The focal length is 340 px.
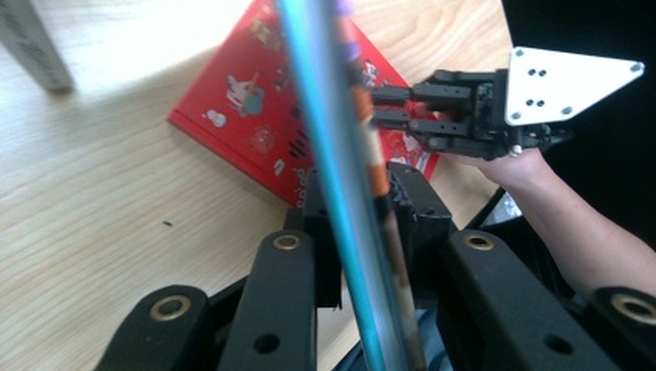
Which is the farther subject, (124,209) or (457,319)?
(124,209)

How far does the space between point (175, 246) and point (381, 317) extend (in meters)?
0.201

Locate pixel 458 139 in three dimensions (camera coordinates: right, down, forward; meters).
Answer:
(0.113, -0.040, 0.290)

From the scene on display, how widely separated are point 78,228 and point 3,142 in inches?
2.32

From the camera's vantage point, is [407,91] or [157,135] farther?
[407,91]

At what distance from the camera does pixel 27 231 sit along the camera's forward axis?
189 millimetres

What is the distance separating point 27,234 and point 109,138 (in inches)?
2.73

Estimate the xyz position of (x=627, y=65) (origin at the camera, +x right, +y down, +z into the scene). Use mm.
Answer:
(188, -75, 209)

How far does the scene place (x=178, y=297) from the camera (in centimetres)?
6.1

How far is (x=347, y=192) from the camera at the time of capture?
6.7 centimetres

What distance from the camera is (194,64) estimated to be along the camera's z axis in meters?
0.241

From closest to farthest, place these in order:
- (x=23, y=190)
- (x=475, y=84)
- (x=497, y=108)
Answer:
1. (x=23, y=190)
2. (x=497, y=108)
3. (x=475, y=84)

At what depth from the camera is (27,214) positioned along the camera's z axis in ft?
0.619

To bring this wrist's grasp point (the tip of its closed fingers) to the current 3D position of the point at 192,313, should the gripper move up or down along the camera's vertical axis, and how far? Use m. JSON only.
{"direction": "down", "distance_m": 0.020}

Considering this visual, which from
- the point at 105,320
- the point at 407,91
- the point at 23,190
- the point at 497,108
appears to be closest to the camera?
the point at 23,190

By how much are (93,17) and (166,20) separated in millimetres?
42

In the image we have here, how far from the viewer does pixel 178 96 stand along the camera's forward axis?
0.771 ft

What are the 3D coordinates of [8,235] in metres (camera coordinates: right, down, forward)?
(-0.176, 0.028, 0.184)

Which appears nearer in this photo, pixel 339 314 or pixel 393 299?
pixel 393 299

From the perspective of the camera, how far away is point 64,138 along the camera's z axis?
7.80 inches

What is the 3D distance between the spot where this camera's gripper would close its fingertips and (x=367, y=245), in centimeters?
4.4

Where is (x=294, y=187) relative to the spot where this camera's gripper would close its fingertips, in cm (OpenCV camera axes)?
(-3.7, 0.0, 16.3)

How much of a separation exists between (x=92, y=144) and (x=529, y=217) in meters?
0.396

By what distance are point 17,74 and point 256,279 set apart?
0.712 ft

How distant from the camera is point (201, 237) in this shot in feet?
0.797

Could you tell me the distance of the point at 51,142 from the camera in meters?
0.195

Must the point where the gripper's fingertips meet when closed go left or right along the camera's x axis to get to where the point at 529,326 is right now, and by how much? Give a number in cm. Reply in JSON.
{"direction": "right", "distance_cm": 2.1}
